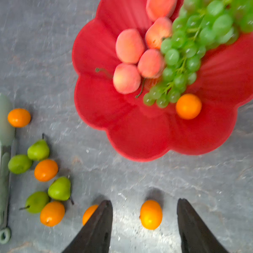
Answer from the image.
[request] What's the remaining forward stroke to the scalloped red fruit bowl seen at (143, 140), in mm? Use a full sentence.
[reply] In the gripper's forward direction, the gap from the tips to the scalloped red fruit bowl seen at (143, 140) measures 103mm.
